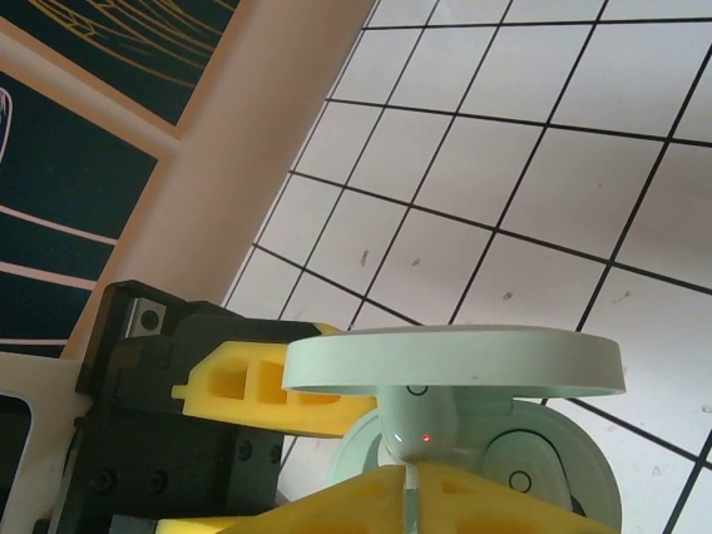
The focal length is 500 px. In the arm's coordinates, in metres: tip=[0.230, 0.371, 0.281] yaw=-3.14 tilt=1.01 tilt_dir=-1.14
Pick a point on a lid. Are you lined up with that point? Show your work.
Lid: pixel (451, 364)
Going straight down, the gripper lands at: (656, 511)
Error right in the picture: about 0.019 m, ignoring height (the point only appears left of the landing spot because of the viewpoint)
Error up in the picture: about 0.016 m
Picture right, in the arm's axes = (cos(yaw), sin(yaw)) = (cos(-3.14), sin(-3.14)) = (-1.000, -0.002)
Picture up, in the arm's axes = (-sin(yaw), cos(yaw)) = (0.002, -1.000)
Move = error right * picture right + error up * picture up = 0.019 * (-1.000, -0.002) + 0.016 * (0.002, -1.000) = (-0.019, -0.016) m
Target = tip + move = (0.230, 0.371) + (-0.019, -0.016) = (0.211, 0.355) m
Distance to move = sqrt((-0.019)^2 + (-0.016)^2) = 0.025 m
Lined up (within 0.02 m)? 0.025 >= 0.02, so no
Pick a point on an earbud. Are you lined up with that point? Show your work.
Earbud: pixel (420, 424)
Going straight down, the gripper lands at: (656, 511)
Error right in the picture: about 0.004 m
Error up in the picture: about 0.011 m
Picture right, in the arm's axes = (cos(yaw), sin(yaw)) = (cos(-3.14), sin(-3.14)) = (-1.000, -0.002)
Picture up, in the arm's axes = (-sin(yaw), cos(yaw)) = (0.002, -1.000)
Move = error right * picture right + error up * picture up = 0.004 * (-1.000, -0.002) + 0.011 * (0.002, -1.000) = (-0.004, -0.011) m
Target = tip + move = (0.230, 0.371) + (-0.004, -0.011) = (0.226, 0.360) m
Distance to move = sqrt((-0.004)^2 + (-0.011)^2) = 0.012 m
Lined up (within 0.02 m)? 0.012 < 0.02, so yes
